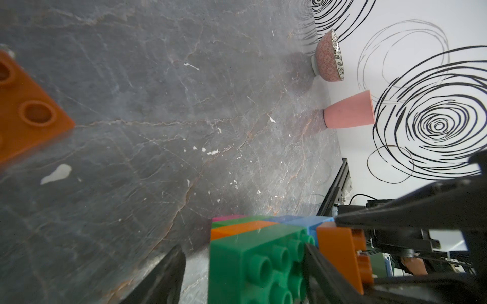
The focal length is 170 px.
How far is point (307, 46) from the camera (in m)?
0.438
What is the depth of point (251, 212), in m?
0.187
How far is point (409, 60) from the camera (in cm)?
46.5
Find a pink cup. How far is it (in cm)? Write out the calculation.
Position in the image: (348, 113)
Edges: (346, 98), (350, 127)
Apparent size = sqrt((350 - 346)^2 + (127 - 98)^2) = 29 px
Physical size ≈ 6.9 cm
Distance = focal length * physical size / apparent size = 170 * 6.9 / 29 = 40.4 cm
